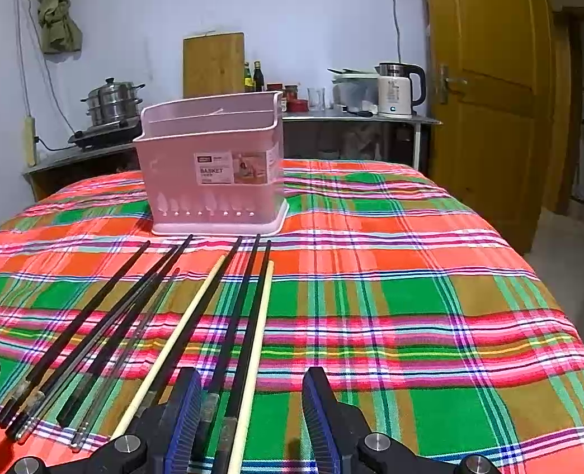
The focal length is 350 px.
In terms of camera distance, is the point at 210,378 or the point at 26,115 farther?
the point at 26,115

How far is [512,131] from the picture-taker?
4.773 feet

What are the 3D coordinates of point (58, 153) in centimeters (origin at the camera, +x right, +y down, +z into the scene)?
(-109.3, -45.2, 135.0)

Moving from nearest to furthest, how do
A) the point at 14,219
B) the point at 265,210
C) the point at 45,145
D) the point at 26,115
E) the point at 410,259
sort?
the point at 410,259 < the point at 265,210 < the point at 14,219 < the point at 26,115 < the point at 45,145

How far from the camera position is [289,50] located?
158.0 centimetres

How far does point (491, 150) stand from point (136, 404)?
1.811 meters

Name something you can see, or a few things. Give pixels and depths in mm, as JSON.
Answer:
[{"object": "pale chopstick", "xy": [254, 363], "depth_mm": 185}, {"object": "chopsticks", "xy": [178, 329], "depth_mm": 212}, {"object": "kettle", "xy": [400, 90], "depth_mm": 1270}]

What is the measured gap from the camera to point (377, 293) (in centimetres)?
24.7

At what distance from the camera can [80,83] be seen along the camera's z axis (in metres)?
1.505

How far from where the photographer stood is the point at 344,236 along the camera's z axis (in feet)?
1.103

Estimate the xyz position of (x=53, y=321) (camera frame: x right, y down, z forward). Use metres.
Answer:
(-0.191, 0.062, 0.222)

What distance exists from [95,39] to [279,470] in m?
2.037

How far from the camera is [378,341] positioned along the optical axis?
203 mm

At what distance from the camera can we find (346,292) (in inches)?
9.80

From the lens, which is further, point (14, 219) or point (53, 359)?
point (14, 219)

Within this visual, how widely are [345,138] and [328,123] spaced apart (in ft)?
0.379

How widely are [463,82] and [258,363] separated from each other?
64.34 inches

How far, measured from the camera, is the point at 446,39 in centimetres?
126.3
